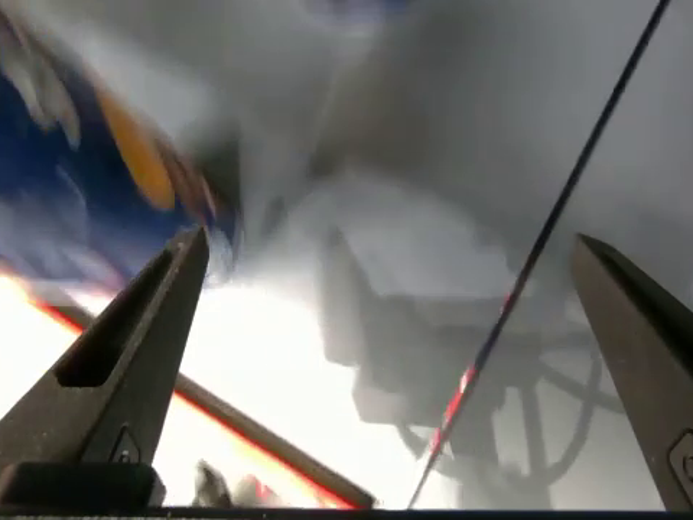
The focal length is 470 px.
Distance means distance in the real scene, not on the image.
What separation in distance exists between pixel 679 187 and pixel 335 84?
6.40 inches

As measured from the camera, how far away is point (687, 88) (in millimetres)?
209

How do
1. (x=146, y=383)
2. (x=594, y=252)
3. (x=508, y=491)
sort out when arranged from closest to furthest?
(x=146, y=383) < (x=594, y=252) < (x=508, y=491)

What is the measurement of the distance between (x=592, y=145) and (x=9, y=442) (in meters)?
0.227

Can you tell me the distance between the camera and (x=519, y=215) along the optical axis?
20.6cm

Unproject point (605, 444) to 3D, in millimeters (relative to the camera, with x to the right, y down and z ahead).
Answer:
(102, 72, 181)

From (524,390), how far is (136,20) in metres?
0.270

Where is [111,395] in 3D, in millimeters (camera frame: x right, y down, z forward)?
(-38, 22, 76)

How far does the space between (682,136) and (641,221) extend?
45 mm

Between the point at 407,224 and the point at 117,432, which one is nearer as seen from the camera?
the point at 117,432

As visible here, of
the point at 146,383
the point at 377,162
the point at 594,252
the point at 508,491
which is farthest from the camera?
the point at 377,162

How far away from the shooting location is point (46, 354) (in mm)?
227

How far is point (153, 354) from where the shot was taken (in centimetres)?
9.2

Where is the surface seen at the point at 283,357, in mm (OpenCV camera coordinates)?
(-27, 42, 205)

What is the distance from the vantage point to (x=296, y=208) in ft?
0.720

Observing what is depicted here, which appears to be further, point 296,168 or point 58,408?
point 296,168

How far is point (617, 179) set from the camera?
20.4 centimetres

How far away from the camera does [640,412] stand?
3.65 inches

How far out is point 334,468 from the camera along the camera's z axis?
0.192m

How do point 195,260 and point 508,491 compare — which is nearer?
point 195,260

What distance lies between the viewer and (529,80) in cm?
22.0

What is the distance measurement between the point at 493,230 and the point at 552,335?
5.1 centimetres

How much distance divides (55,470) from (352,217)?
6.51 inches
